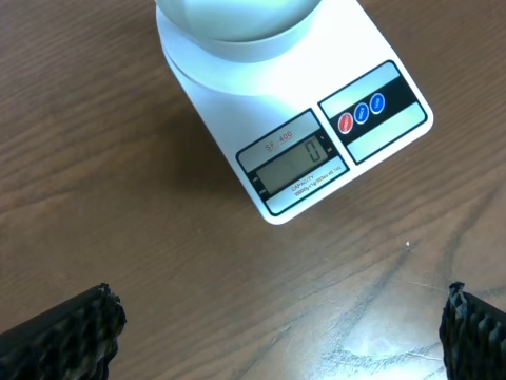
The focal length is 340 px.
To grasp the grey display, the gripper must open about 0.8 inches.
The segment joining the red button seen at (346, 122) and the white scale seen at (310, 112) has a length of 1.1 inches.
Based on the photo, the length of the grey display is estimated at 2.0 inches.
